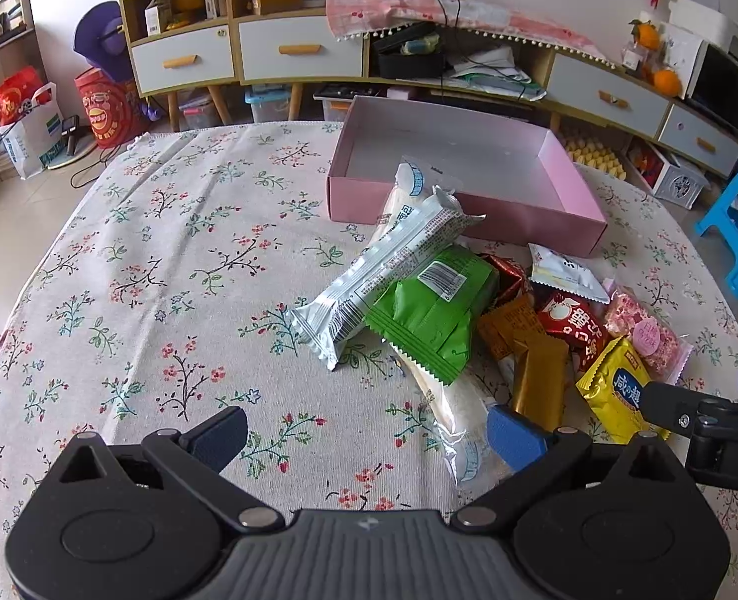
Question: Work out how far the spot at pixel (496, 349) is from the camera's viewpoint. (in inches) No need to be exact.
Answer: 9 in

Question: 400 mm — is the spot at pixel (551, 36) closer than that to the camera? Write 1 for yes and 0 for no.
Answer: 0

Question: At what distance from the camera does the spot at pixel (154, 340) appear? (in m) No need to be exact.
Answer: 0.23 m

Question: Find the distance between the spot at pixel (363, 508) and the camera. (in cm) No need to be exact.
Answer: 17 cm

